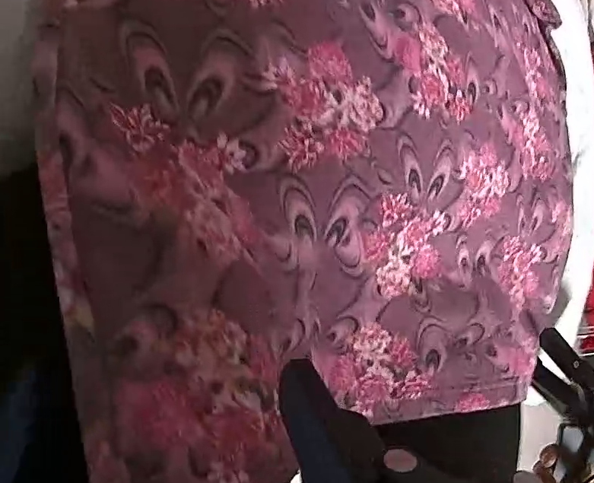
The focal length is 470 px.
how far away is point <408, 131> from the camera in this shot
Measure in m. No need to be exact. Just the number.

0.21

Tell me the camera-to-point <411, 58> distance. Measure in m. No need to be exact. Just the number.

0.21

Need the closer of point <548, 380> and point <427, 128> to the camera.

point <427, 128>

